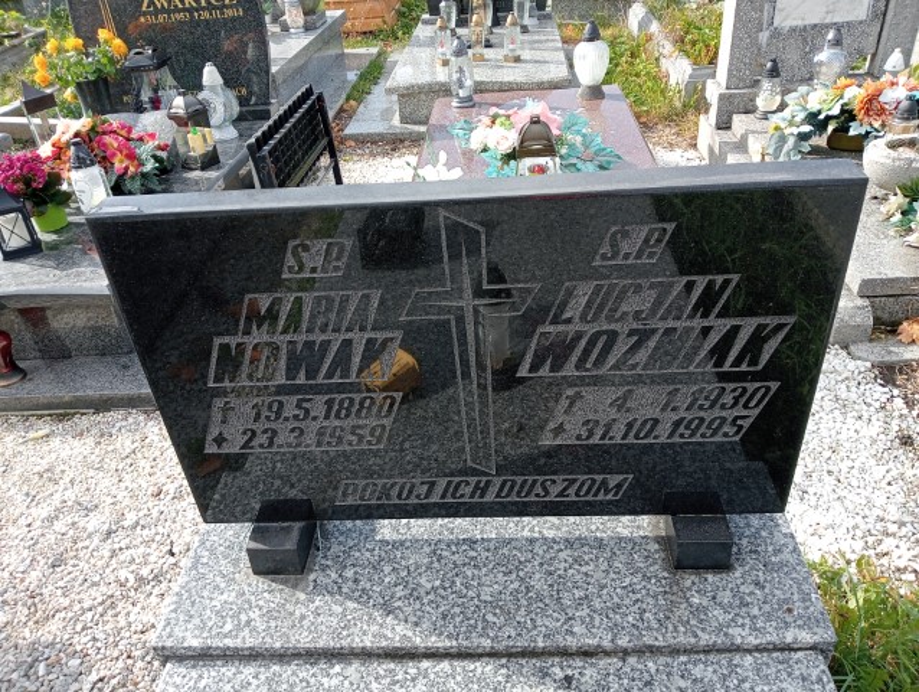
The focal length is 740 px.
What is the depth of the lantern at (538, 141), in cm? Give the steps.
Opposite edges: (537, 114), (537, 175)
Physical size ≈ 20.4 cm
Size in the image = 175 - 114 = 61 px
Distance = focal length · physical size / size in the image = 740 · 20.4 / 61 = 247.5 cm
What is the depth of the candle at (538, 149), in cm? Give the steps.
Opposite edges: (537, 114), (537, 175)
Physical size ≈ 20.3 cm
Size in the image = 175 - 114 = 61 px
Distance = focal length · physical size / size in the image = 740 · 20.3 / 61 = 246.3 cm
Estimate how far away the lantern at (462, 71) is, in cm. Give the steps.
Opposite edges: (458, 35), (464, 107)
Physical size ≈ 33.0 cm
Size in the image = √((464 - 458)² + (107 - 35)²) = 72 px
Distance = focal length · physical size / size in the image = 740 · 33.0 / 72 = 339.2 cm
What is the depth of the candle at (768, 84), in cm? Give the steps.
Opposite edges: (768, 60), (768, 116)
Physical size ≈ 23.5 cm
Size in the image = 116 - 60 = 56 px
Distance = focal length · physical size / size in the image = 740 · 23.5 / 56 = 310.5 cm
